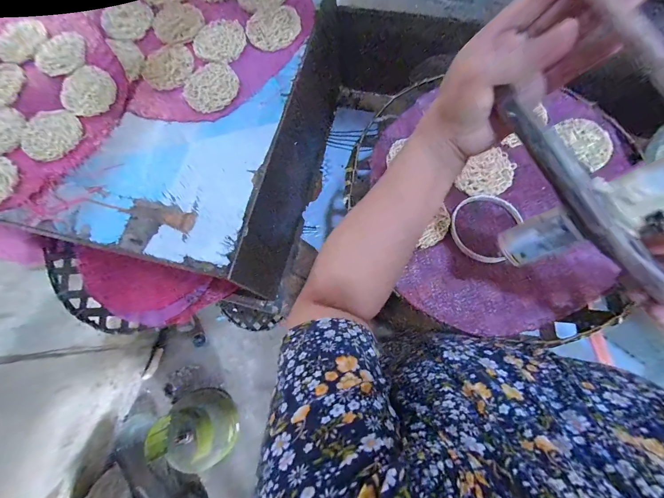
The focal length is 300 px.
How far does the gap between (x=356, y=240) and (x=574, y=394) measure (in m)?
0.216

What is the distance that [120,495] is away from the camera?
1014mm

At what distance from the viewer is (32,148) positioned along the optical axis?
42.4cm

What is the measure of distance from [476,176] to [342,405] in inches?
13.61

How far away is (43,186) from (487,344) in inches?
22.84

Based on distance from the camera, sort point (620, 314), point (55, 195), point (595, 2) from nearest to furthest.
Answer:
1. point (595, 2)
2. point (620, 314)
3. point (55, 195)

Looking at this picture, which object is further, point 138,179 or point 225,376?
point 225,376

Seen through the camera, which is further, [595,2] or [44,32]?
[44,32]

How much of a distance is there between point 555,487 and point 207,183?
1.418 feet

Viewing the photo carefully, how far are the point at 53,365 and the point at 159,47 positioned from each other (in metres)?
0.962

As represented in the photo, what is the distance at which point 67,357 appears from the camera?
93.3cm

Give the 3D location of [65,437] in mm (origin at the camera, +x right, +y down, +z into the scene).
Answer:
(-882, 623, 1006)

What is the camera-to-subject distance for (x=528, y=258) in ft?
0.879

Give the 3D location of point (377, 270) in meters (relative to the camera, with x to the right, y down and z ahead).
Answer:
(0.043, 0.021, 0.290)

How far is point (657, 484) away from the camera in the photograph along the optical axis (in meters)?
0.177

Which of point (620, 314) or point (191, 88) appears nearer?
point (620, 314)

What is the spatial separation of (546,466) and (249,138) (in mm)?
440

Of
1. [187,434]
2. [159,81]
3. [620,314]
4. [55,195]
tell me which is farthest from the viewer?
[187,434]

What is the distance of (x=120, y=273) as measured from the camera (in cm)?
62.3

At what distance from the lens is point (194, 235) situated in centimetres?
38.2

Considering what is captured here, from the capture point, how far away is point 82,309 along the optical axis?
0.616 metres

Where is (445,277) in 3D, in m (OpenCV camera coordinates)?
(0.141, 0.035, 0.378)

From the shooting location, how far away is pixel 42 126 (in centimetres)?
43.2
